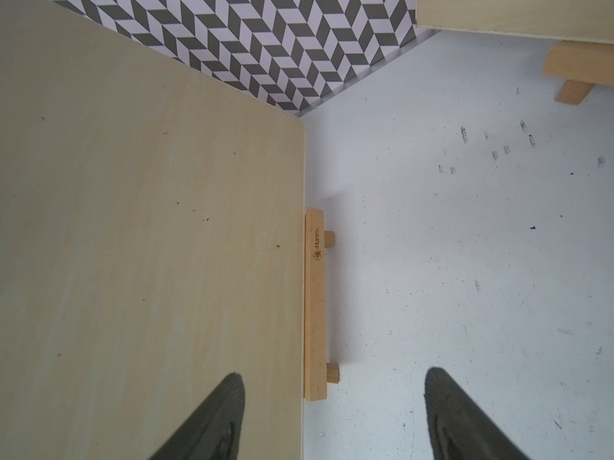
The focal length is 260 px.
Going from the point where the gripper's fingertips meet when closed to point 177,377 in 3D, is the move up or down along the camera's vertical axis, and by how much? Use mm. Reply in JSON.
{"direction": "down", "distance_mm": 56}

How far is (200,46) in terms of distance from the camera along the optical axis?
16.31 inches

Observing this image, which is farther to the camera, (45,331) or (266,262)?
(266,262)

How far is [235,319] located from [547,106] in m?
0.34

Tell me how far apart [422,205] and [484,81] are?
0.14m

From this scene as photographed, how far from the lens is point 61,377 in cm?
17.1

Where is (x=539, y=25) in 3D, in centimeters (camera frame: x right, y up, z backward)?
(18.8, 15.5, -21.0)

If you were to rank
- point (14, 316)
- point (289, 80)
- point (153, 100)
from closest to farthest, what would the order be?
point (14, 316), point (153, 100), point (289, 80)

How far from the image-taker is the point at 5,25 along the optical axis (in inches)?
8.51

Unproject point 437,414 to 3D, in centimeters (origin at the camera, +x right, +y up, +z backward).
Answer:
(4.0, -5.3, -7.7)

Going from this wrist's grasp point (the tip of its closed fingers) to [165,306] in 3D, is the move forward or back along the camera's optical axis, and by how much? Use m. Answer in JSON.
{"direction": "forward", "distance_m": 0.121}

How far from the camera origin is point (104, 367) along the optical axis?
0.18 metres

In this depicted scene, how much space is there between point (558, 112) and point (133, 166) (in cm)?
38.6

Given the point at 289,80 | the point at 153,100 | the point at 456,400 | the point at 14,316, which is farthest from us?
the point at 289,80

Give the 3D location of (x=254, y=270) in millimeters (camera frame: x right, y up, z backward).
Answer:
(-54, -39, -267)

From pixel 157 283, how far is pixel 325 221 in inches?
8.01

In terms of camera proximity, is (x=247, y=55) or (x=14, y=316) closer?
(x=14, y=316)

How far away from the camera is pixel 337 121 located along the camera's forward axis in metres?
0.39

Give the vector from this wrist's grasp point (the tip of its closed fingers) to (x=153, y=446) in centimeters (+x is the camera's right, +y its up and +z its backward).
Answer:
(-11.6, -9.1, -8.8)

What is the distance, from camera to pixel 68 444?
0.534 feet

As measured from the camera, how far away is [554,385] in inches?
7.10

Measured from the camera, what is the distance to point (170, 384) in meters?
0.20

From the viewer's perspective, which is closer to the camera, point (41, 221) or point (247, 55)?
point (41, 221)

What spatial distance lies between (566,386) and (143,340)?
31.3cm

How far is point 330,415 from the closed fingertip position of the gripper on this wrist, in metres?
0.21

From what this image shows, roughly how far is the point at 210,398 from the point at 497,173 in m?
0.29

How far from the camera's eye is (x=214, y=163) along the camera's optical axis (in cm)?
27.9
